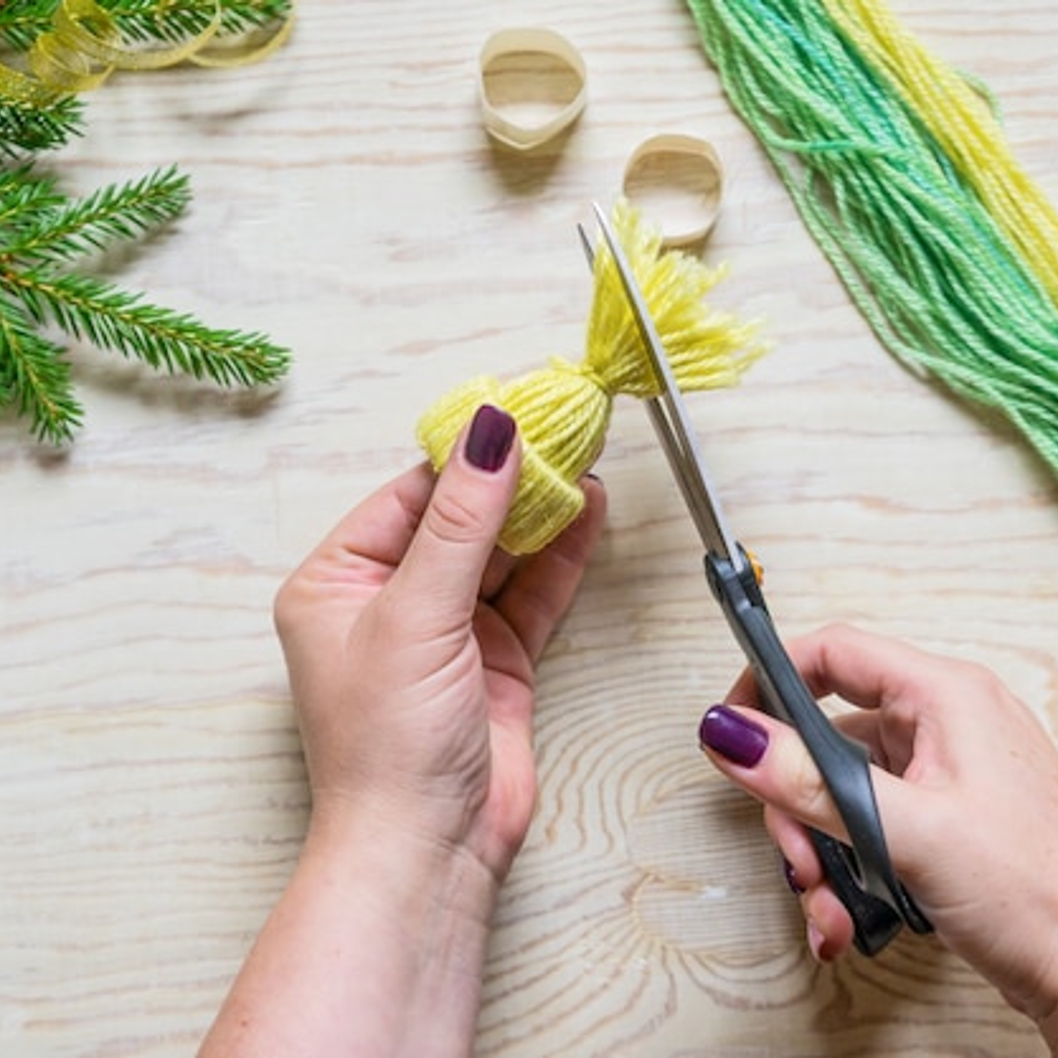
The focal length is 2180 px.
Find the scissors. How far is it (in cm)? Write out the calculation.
Pixel: (772, 658)
Endpoints: (594, 206), (894, 937)
Size in the image = sqrt((894 - 594)^2 + (937 - 206)^2) = 790 px
Real size ≈ 20.0 cm
Depth = focal length * real size / size in the image = 2180 * 20.0 / 790 = 55.2 cm
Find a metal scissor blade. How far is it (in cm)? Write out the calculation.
Pixel: (673, 414)
Endpoints: (597, 206), (737, 567)
Size in the image = sqrt((737 - 597)^2 + (567 - 206)^2) = 387 px
Real size ≈ 10.1 cm
Depth = focal length * real size / size in the image = 2180 * 10.1 / 387 = 56.9 cm
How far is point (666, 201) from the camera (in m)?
0.625
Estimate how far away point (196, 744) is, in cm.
61.5
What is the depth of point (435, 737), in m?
0.551
